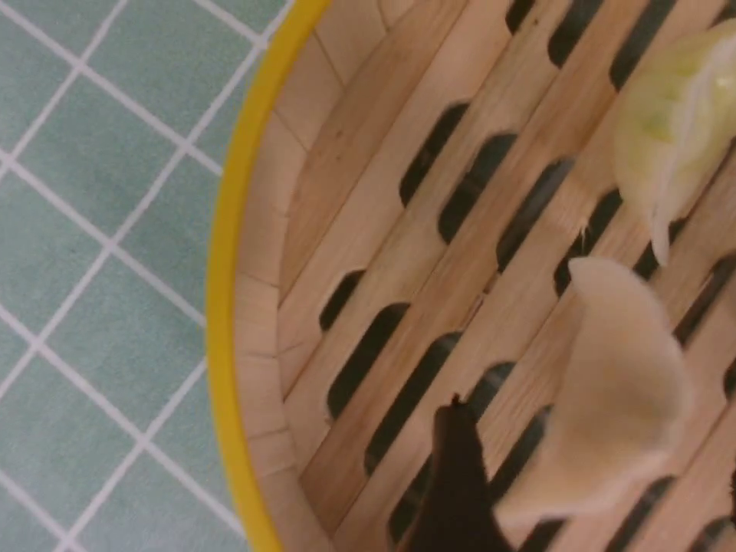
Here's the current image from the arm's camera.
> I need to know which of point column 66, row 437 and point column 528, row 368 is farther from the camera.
point column 66, row 437
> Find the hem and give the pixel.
not in frame
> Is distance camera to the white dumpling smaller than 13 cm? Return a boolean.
false
